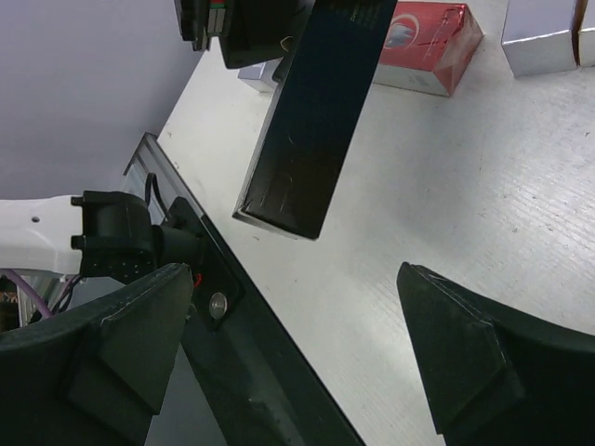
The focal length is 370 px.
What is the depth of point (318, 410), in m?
0.312
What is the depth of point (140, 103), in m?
0.601
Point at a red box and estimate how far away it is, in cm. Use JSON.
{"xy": [432, 41], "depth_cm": 27.0}
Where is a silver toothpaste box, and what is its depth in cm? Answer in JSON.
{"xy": [540, 28], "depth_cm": 22.0}
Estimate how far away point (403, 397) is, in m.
0.269
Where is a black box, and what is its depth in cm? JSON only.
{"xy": [314, 111], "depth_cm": 17.6}
